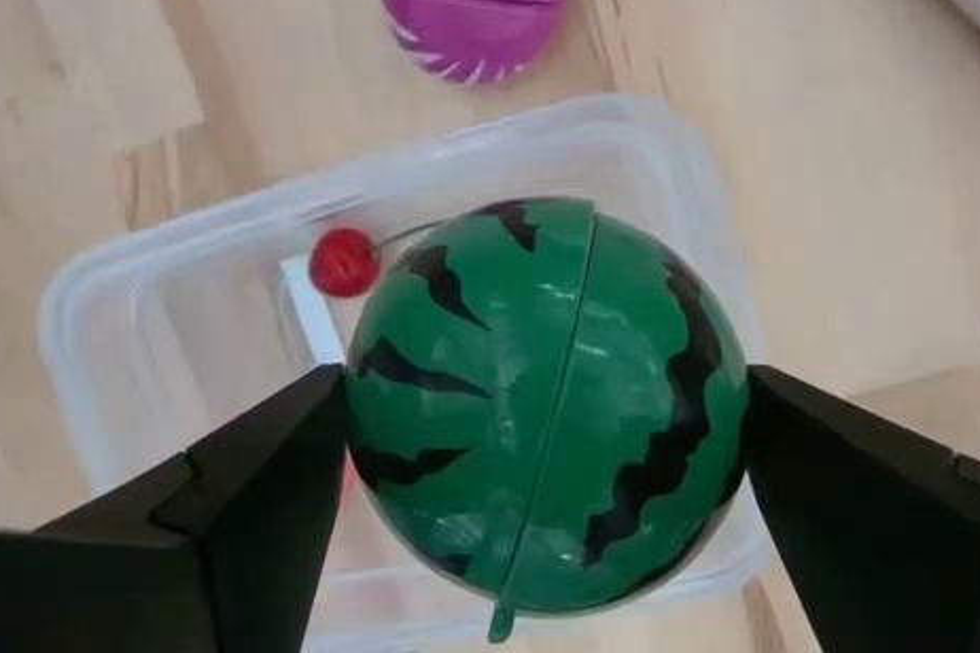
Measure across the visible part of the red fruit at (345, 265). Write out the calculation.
Physical size ≈ 2.2 cm
Endpoints: (345, 230), (345, 295)
Size in pixels = 295 - 230 = 65 px
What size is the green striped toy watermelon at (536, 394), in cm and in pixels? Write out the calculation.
Physical size ≈ 5.6 cm
Endpoints: (410, 251), (683, 559)
Size in pixels = √((683 - 410)² + (559 - 251)²) = 412 px
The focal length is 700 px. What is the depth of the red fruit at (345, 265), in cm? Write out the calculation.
Distance from the camera = focal length × physical size / size in pixels = 700 × 2.2 / 65 = 23.7 cm
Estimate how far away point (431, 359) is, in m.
0.090
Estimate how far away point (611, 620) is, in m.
0.269
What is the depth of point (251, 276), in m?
0.257
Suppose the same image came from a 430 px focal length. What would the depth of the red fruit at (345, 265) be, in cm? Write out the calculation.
Distance from the camera = focal length × physical size / size in pixels = 430 × 2.2 / 65 = 14.6 cm
